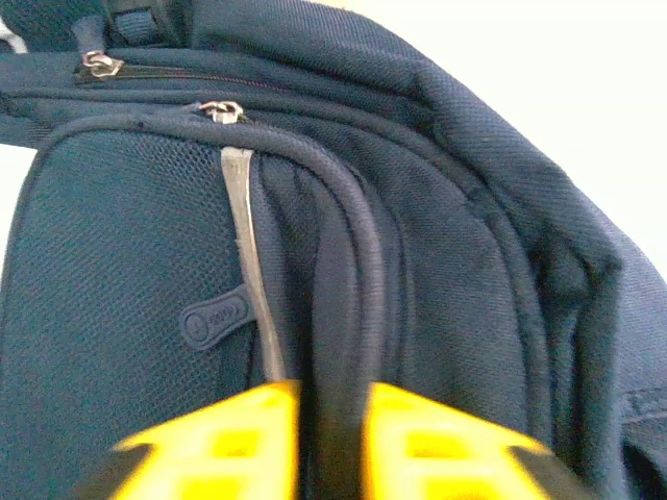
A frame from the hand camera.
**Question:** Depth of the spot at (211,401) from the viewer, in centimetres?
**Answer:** 11.3

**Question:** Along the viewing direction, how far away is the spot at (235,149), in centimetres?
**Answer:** 11.0

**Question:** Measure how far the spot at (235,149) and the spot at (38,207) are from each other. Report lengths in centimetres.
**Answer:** 8.3

